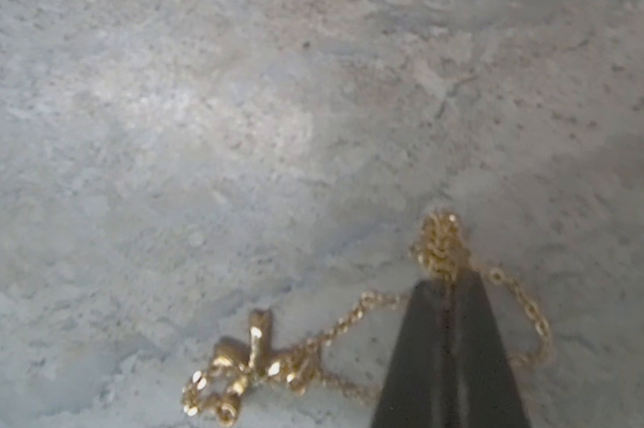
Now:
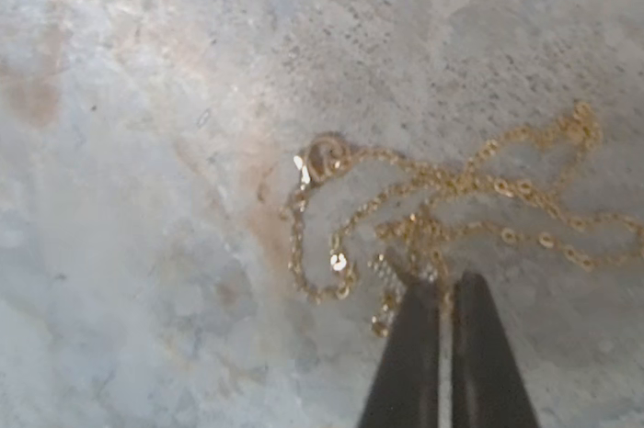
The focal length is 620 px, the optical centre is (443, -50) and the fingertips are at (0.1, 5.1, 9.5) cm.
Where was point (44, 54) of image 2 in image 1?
out of view
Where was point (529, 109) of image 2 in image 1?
[33, 10]
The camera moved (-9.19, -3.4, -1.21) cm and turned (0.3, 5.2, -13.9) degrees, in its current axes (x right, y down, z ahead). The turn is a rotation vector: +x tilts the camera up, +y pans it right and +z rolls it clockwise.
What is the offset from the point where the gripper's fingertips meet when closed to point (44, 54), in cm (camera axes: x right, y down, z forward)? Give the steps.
In image 1: out of view, so can't triangulate
Depth ≈ 10.7 cm
Right of the camera = (x − centre x) × depth ÷ focal length = (44 − 443) × 10.7 ÷ 620 = -6.9 cm
Down from the camera = (y − centre y) × depth ÷ focal length = (54 − (-50)) × 10.7 ÷ 620 = 1.8 cm
Offset = (right, down, depth) − fingertips = (-6.9, 1.8, 10.7) − (0.1, 5.1, 9.5) = (-7.0, -3.3, 1.2) cm
Would the fingertips close on that exact spot? no
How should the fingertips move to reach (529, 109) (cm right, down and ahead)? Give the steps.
In image 1: (33, 10)
Lens distortion: small
Corrected for the turn = (33, 10) rotated by (-0.3, -5.2, 13.9) degrees = (-56, -97)
Shift in x = -56 − 529 = -585 px
Pixels from centre = -56 − 443 = -499 px
Depth = (focal length × move right − pixels from centre × move ahead) ÷ shift = (620 × (-9.19) − (-499) × (-1.21)) ÷ (-585) = (-5697.8 − 603.79) ÷ (-585) = -6301.59 ÷ (-585) = 10.8 cm
Right of the camera ≈ 1.5 cm
Down from the camera ≈ 2.6 cm
Offset = (right, down, depth) − fingertips = (1.5, 2.6, 10.8) − (0.1, 5.1, 9.5) = (1.4, -2.5, 1.3) cm
Would the fingertips close on that exact spot? no
